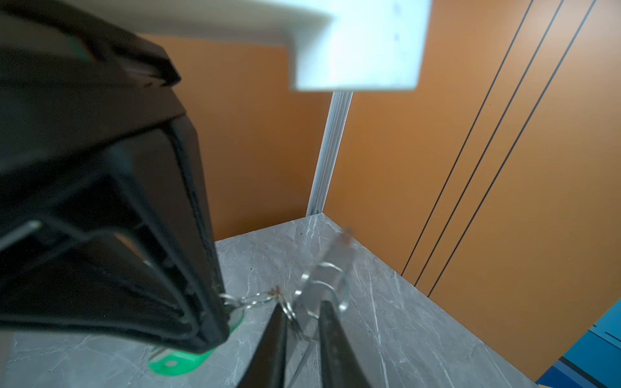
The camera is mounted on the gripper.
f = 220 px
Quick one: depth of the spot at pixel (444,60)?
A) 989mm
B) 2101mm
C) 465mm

C

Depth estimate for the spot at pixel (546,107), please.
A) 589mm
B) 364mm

B

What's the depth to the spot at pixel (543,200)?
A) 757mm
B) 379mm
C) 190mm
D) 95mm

B

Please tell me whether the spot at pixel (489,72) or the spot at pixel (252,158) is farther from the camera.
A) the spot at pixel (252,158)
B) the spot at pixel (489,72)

A

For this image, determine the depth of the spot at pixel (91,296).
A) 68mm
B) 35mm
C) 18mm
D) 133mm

A

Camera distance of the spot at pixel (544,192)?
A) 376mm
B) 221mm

A

